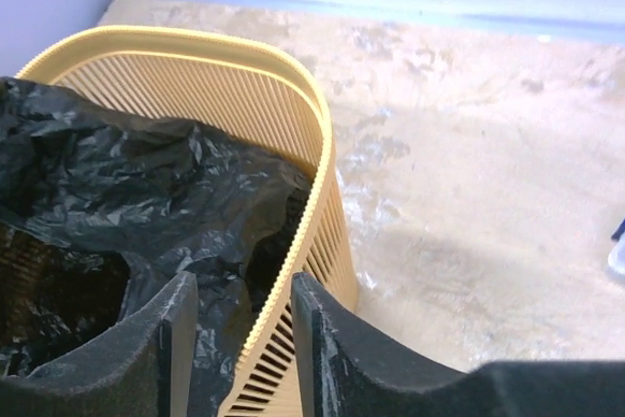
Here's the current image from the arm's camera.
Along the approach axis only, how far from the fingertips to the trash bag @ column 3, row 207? The trash bag @ column 3, row 207: 11 cm.
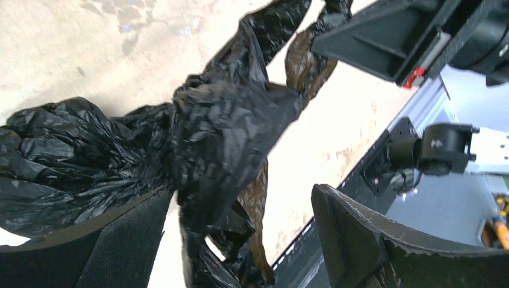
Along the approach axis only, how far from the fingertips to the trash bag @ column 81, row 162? The trash bag @ column 81, row 162: 6 cm.
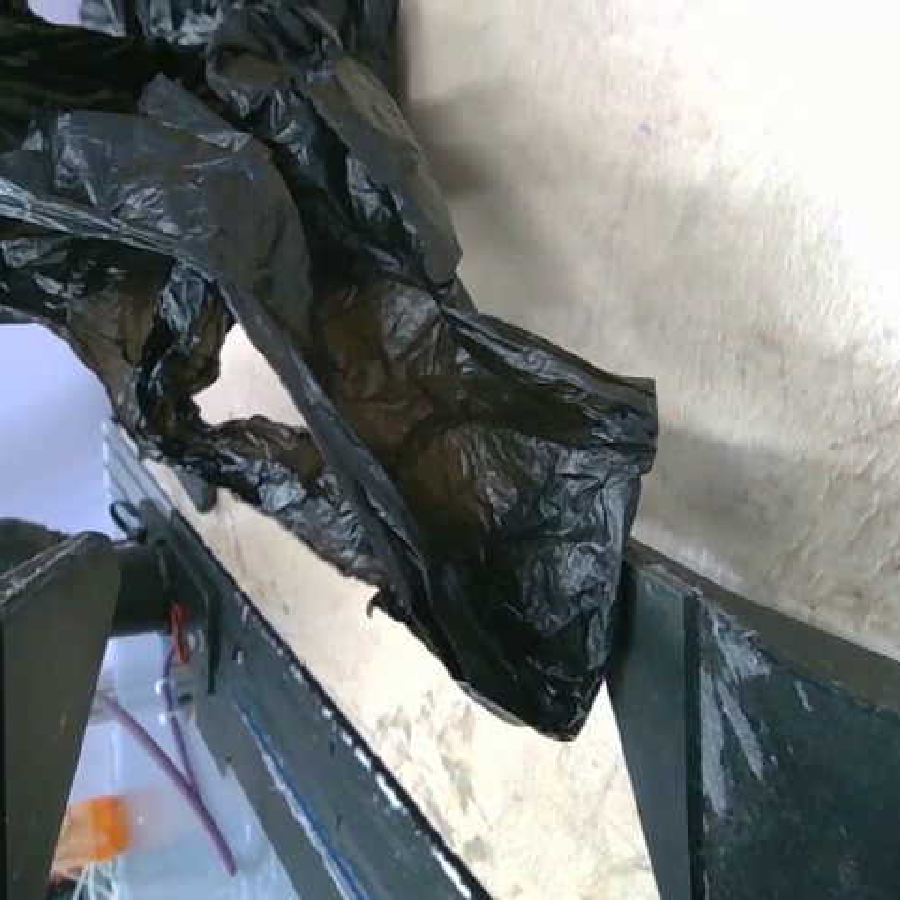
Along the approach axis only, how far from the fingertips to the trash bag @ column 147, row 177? The trash bag @ column 147, row 177: 6 cm.
